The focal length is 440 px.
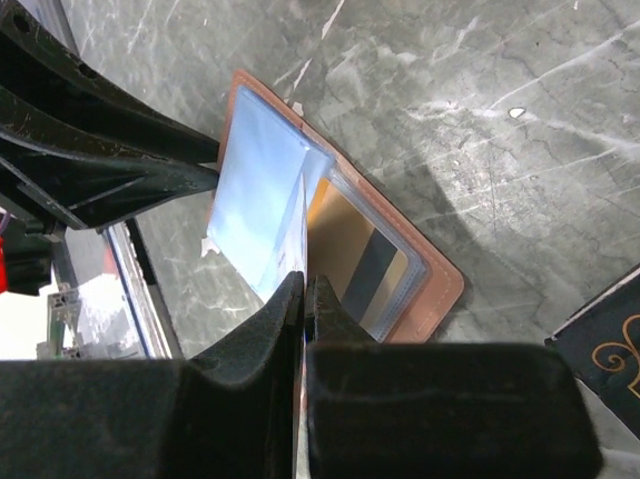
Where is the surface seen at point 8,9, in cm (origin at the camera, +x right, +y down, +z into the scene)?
(-13.9, -10.2, 19.2)

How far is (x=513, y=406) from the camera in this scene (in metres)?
0.031

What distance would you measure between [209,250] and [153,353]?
19.8cm

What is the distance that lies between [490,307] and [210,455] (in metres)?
0.121

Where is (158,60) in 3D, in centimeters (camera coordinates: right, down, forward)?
(-12.0, -13.3, 32.1)

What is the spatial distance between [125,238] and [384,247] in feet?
1.217

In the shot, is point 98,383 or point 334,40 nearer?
point 98,383

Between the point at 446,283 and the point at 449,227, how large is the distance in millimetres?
19

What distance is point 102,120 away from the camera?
0.233 m

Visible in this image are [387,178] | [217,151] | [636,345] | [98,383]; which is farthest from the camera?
[217,151]

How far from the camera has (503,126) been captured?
0.422ft

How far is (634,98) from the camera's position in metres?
0.102

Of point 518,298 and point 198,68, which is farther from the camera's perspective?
point 198,68

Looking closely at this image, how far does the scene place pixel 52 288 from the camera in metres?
0.933

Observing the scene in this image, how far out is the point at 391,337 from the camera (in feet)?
0.561

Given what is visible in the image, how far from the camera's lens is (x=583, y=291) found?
11.9cm

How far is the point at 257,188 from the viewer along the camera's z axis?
221 millimetres

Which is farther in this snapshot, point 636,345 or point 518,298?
point 518,298

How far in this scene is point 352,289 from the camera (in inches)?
6.98

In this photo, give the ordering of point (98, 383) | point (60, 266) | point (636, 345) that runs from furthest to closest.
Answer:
point (60, 266)
point (636, 345)
point (98, 383)

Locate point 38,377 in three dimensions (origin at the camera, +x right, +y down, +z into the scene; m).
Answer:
(-0.021, 0.010, 0.033)

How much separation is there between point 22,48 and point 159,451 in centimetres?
23.0

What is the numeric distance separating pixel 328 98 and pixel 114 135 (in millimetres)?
132
